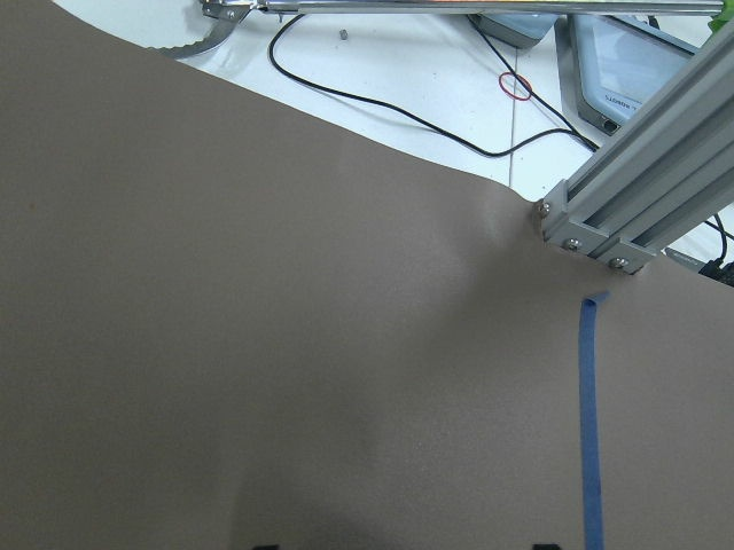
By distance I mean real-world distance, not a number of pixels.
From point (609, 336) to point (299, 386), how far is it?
0.18 metres

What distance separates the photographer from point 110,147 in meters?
0.25

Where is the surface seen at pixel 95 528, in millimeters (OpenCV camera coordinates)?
(-90, 83, 176)

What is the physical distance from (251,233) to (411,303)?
3.31 inches

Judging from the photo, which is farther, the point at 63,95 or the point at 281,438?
the point at 63,95

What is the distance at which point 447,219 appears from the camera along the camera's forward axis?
0.30 metres

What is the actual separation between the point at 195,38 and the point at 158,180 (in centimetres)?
26.7

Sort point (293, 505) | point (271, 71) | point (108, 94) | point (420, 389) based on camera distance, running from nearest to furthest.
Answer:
1. point (293, 505)
2. point (420, 389)
3. point (108, 94)
4. point (271, 71)

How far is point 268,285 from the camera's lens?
24.2cm

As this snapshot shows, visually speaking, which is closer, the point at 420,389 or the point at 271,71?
the point at 420,389

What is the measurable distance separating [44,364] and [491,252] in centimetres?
21.9

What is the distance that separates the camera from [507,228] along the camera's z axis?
1.017 feet

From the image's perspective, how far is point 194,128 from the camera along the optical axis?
10.68 inches

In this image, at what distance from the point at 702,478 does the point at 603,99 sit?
433mm

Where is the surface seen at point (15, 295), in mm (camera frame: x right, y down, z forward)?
(-135, 6, 204)

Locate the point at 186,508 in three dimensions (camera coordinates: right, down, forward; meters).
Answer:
(-0.064, 0.081, 0.188)

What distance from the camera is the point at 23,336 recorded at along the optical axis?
0.20 meters

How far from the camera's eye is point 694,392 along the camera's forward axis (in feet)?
0.97

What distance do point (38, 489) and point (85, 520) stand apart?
0.02 m

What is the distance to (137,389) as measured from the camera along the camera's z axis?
0.20 m

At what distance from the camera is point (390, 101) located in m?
0.50

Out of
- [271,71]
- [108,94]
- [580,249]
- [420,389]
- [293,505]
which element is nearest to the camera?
[293,505]

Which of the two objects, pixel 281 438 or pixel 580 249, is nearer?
pixel 281 438
